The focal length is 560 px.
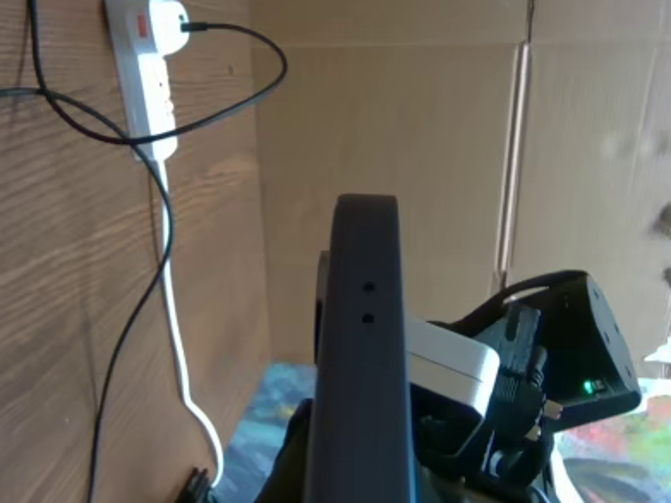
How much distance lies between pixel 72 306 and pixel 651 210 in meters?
0.883

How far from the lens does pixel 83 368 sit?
47.7cm

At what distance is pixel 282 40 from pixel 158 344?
561 mm

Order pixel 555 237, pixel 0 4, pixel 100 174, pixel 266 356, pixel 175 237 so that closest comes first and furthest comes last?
pixel 0 4
pixel 100 174
pixel 175 237
pixel 555 237
pixel 266 356

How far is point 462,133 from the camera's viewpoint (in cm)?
93.2

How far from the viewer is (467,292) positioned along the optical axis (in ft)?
3.332

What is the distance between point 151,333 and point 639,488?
3.350ft

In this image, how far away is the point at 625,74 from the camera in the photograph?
87.3 cm

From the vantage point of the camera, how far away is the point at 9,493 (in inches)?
15.28

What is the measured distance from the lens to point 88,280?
48.2 centimetres

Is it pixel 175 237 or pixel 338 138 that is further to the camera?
pixel 338 138

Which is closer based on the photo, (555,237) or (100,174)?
(100,174)

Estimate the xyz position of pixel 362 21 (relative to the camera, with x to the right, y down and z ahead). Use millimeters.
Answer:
(44, -366, 905)

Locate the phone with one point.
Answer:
[364,378]

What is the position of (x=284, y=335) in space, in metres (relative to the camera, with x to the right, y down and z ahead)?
(-0.102, 0.166, 1.095)

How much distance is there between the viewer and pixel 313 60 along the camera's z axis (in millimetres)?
936

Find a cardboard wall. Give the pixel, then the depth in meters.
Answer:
(381, 86), 0.930 meters

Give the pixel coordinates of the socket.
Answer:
[145,52]

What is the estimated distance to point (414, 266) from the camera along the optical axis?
39.95 inches

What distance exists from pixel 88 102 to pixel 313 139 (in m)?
0.526
